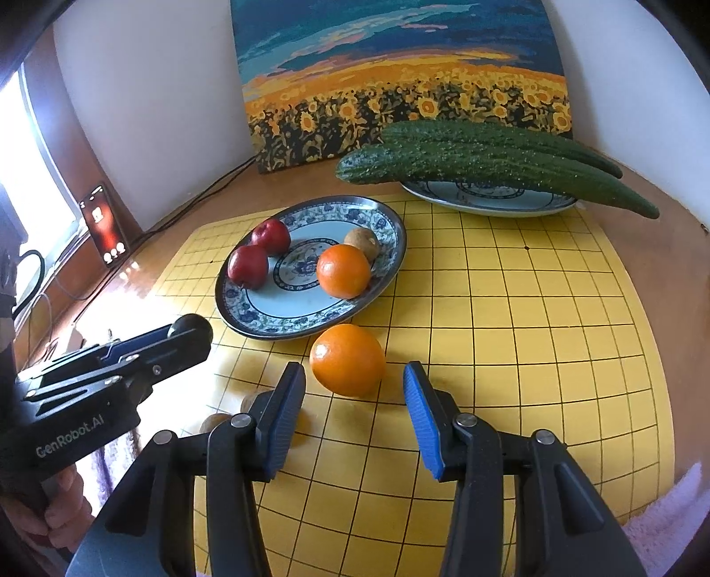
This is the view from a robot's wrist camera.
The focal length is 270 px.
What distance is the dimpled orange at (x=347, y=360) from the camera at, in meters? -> 0.114 m.
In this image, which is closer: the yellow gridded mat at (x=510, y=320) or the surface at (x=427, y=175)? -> The yellow gridded mat at (x=510, y=320).
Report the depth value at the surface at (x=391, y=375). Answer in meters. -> 0.134 m.
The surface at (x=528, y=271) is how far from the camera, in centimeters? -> 15.3 cm.
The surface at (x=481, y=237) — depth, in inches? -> 7.2 in.
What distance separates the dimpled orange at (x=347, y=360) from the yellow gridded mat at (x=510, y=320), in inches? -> 3.7 in.
